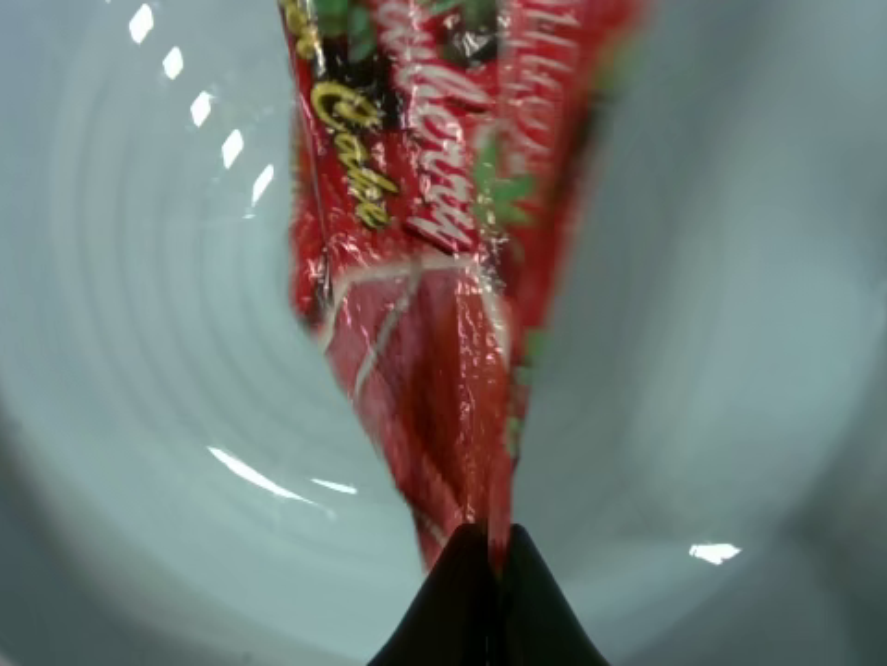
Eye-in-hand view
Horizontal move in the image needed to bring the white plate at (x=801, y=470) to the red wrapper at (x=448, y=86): left.
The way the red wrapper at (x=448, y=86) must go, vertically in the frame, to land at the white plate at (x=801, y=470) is down.
